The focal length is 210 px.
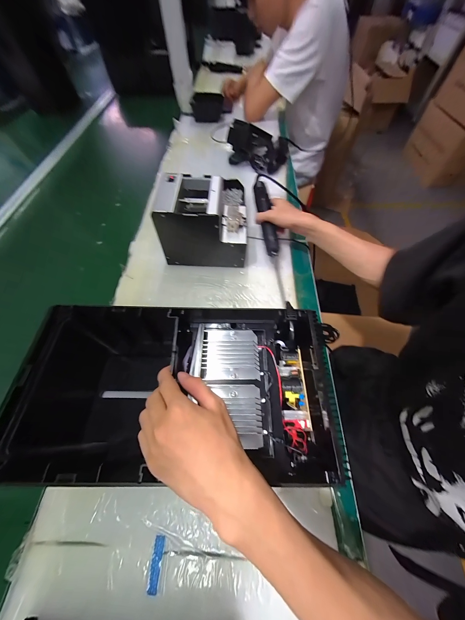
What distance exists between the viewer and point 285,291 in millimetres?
467

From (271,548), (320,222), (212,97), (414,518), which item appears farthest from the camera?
(212,97)

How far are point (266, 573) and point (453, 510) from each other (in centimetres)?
20.6

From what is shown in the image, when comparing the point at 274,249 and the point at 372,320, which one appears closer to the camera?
the point at 274,249

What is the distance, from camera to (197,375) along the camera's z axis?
0.846 ft

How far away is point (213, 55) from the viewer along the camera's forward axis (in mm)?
1298

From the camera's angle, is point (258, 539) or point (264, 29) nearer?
point (258, 539)

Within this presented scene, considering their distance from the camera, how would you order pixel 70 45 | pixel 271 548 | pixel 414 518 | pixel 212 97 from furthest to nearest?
pixel 70 45, pixel 212 97, pixel 414 518, pixel 271 548

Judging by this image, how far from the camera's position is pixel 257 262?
50.6 centimetres

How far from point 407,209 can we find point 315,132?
123.9 cm

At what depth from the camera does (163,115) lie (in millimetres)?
998

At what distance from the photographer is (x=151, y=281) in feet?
1.544

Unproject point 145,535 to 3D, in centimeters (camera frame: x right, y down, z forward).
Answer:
(-11.1, 28.7, 27.2)

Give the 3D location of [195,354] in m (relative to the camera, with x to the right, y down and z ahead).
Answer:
(-0.047, 0.057, 0.272)

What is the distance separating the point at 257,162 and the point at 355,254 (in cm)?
48.2

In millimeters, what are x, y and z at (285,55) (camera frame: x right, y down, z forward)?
(177, -847, 709)

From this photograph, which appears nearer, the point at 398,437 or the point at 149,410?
the point at 149,410

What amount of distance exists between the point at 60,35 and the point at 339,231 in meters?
2.508

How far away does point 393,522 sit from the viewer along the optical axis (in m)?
0.314

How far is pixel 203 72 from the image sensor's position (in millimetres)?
1177

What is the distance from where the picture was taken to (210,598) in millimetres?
254

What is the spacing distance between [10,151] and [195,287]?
4.658ft
